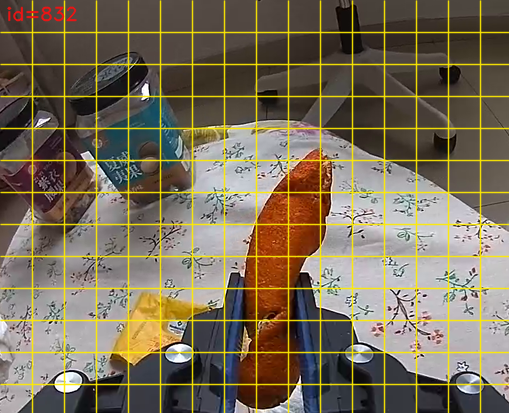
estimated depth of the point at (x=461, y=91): 0.826 m
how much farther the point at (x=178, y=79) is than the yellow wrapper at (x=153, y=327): 0.958 m
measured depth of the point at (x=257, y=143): 0.432 m
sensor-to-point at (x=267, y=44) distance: 1.140 m
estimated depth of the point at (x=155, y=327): 0.294 m
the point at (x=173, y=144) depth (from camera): 0.384 m
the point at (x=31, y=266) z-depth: 0.410 m
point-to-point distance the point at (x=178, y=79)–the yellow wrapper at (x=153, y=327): 1.130 m
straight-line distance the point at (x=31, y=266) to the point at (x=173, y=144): 0.255 m
